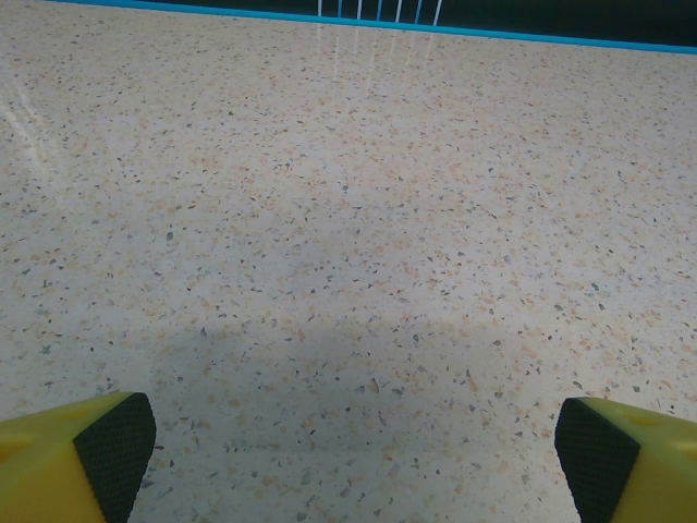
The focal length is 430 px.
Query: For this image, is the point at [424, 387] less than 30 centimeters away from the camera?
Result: Yep
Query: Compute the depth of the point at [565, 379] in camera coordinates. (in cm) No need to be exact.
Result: 18 centimeters
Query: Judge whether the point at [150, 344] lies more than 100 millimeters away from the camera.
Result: Yep
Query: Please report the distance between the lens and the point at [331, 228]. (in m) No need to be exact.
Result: 0.22 meters
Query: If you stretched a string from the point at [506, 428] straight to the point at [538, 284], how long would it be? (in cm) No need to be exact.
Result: 8 centimeters
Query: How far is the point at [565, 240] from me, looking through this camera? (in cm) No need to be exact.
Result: 23 centimeters
